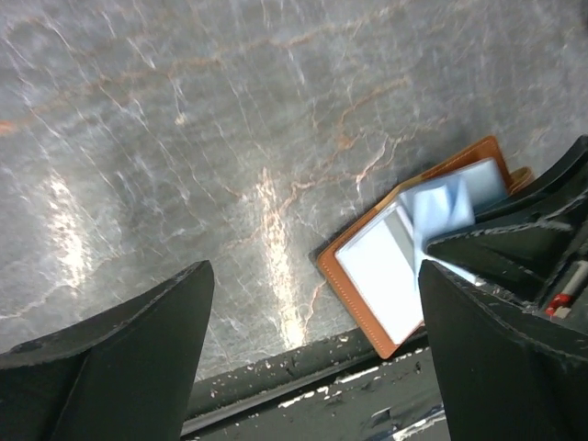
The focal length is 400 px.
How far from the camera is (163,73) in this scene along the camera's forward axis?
0.23m

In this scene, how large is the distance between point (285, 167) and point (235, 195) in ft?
0.12

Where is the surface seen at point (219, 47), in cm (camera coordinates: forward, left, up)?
(23.6, 4.4, 10.2)

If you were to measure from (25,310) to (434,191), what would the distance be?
24.8 cm

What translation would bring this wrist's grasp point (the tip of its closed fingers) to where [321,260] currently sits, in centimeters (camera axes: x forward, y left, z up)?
(12.0, -1.1, -0.8)

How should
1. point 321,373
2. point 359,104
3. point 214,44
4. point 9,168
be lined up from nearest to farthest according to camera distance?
point 9,168
point 214,44
point 359,104
point 321,373

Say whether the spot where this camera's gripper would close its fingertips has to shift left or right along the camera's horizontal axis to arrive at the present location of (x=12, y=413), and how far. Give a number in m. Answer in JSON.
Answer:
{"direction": "left", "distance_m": 0.046}

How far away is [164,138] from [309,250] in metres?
0.11

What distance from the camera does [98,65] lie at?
21.7 cm

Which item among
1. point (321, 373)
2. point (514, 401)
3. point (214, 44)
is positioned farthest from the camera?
point (321, 373)

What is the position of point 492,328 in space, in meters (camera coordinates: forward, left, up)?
(0.083, -0.043, -0.024)

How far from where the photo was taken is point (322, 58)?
25.9 cm

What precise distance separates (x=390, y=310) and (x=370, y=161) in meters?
0.11

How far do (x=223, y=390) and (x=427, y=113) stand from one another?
9.63 inches

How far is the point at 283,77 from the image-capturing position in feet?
0.82

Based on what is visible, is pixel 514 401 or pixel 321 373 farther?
pixel 321 373

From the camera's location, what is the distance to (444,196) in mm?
260

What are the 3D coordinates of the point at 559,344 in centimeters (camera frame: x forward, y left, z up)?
(7.0, -5.0, -2.3)

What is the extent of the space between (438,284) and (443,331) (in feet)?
0.05

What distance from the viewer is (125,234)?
9.08 inches

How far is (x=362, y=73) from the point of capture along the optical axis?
27.0 centimetres

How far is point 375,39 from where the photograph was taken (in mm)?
270

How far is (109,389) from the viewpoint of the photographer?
7.7cm

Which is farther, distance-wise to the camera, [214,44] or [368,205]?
[368,205]

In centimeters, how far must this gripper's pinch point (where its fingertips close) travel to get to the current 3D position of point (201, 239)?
11.6

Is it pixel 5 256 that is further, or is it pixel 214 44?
pixel 214 44

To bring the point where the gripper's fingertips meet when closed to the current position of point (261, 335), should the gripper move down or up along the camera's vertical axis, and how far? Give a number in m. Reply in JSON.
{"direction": "down", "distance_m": 0.058}
